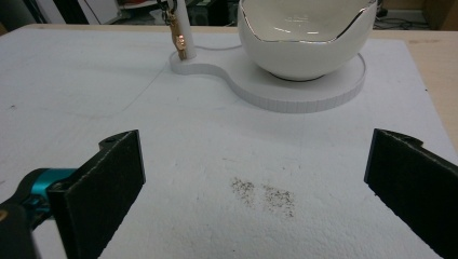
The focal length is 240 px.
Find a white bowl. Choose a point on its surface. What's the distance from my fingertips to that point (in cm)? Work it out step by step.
Where the fingertips would meet: pixel (247, 142), depth ≈ 11.2 cm
White bowl: pixel (305, 35), depth ≈ 28.8 cm
Forward = object depth - fingertip depth = 28.8 - 11.2 = 17.6 cm
Right of the fingertips ≈ 8.5 cm
Down from the fingertips ≈ -12.2 cm
Straight-line distance = sqrt(forward^2 + right^2 + down^2) = sqrt(17.6^2 + 8.5^2 + (-12.2)^2) = 23.0 cm
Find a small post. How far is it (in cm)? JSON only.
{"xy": [186, 35], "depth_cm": 30.1}
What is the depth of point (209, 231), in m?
0.165
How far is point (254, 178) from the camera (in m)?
0.193
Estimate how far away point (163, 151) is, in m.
0.224
